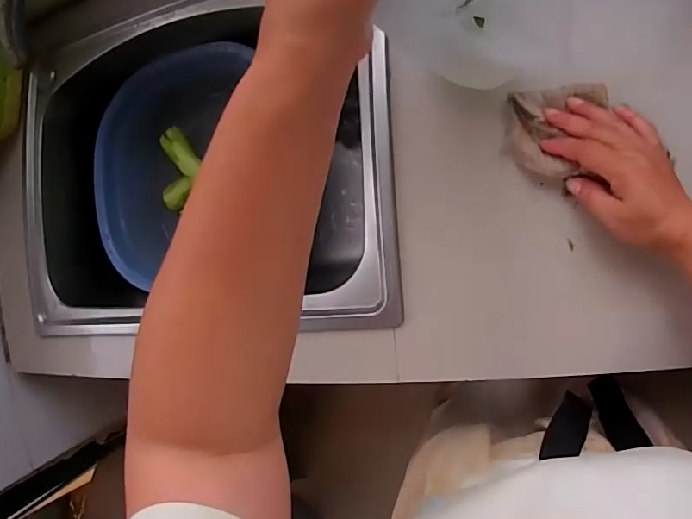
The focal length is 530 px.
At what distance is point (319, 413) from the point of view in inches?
60.24

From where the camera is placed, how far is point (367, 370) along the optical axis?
503 mm

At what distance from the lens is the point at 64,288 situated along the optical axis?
654mm

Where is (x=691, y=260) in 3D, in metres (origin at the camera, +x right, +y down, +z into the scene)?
(0.259, -0.002, 0.340)

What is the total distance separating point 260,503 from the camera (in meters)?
0.249

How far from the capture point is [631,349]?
0.412 m

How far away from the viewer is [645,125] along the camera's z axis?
0.390m

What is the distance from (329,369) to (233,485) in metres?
0.283

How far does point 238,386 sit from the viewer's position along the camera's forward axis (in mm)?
248

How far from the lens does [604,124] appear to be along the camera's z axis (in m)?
0.396

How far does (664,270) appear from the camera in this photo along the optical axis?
40.8 centimetres

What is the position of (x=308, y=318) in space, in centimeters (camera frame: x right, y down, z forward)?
(-3.9, 5.9, 53.4)

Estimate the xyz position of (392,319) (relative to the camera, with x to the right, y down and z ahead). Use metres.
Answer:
(0.043, 0.055, 0.489)
